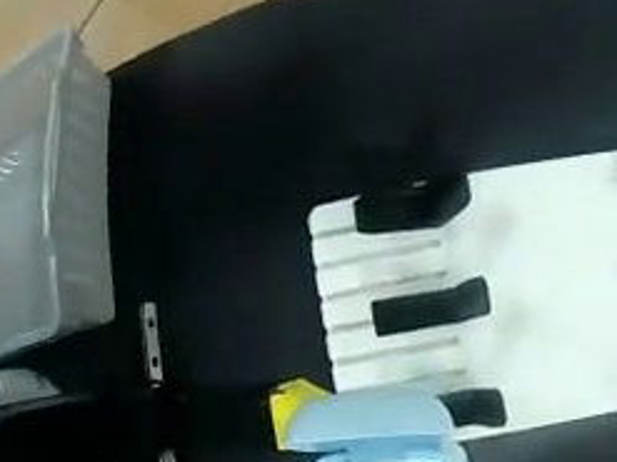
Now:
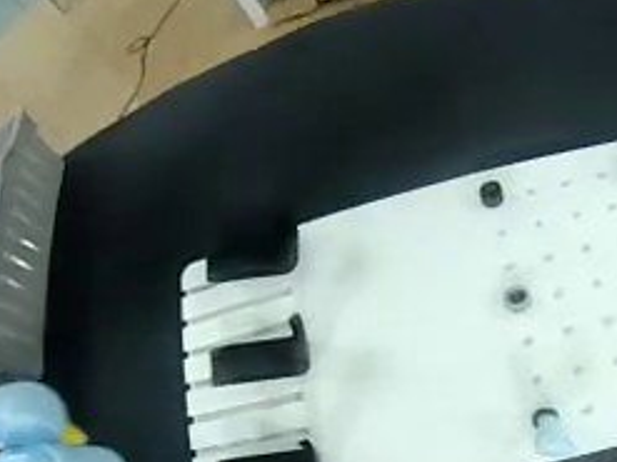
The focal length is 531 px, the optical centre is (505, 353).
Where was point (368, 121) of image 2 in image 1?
[499, 80]
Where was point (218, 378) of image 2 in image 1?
[383, 324]
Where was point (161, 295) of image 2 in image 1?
[265, 235]
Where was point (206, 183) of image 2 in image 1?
[318, 120]
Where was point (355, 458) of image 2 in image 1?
[518, 394]
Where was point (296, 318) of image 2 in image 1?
[478, 280]
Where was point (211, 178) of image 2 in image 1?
[323, 115]
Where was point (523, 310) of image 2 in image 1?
out of view
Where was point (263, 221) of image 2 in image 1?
[395, 168]
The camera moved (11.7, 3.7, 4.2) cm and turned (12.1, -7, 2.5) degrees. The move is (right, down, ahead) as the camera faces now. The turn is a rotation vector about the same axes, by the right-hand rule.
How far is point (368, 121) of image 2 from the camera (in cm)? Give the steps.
Match in image 1: (499, 80)
Lens distortion: too large to triangulate
Estimated depth ≈ 30.3 cm
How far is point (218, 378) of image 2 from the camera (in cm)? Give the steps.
Match in image 1: (383, 324)
Lens distortion: too large to triangulate
Estimated depth ≈ 24.5 cm
